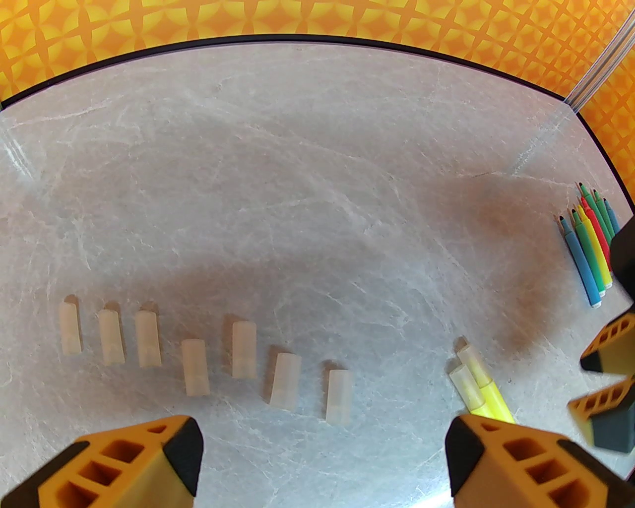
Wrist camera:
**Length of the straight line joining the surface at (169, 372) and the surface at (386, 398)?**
14.7 cm

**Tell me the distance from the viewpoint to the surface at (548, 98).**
49.0 cm

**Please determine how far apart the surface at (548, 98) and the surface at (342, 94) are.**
51.6 cm

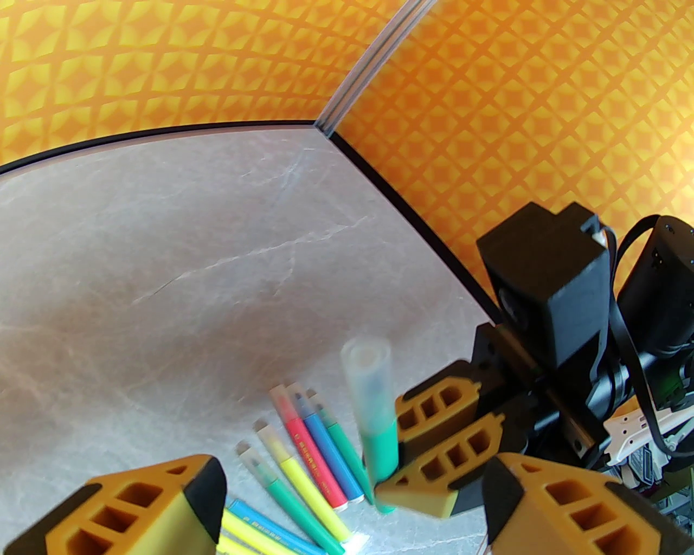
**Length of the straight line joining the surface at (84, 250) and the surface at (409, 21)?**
70.5 cm

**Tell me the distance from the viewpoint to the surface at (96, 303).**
27.6 cm

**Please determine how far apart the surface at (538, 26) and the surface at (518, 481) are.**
74.4 cm

